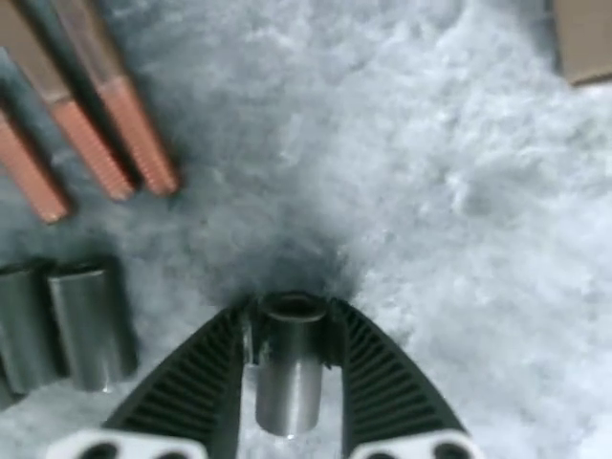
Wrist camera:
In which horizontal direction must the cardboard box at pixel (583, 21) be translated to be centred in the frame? left
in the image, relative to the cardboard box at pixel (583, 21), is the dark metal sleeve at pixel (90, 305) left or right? left
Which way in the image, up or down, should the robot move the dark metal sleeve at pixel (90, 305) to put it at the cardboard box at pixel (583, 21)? up
